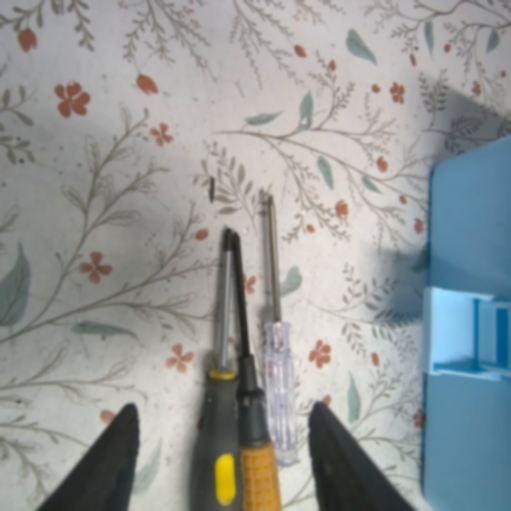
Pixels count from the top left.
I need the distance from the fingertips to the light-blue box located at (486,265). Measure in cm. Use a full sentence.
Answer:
The separation between the fingertips and the light-blue box located at (486,265) measures 20.2 centimetres.
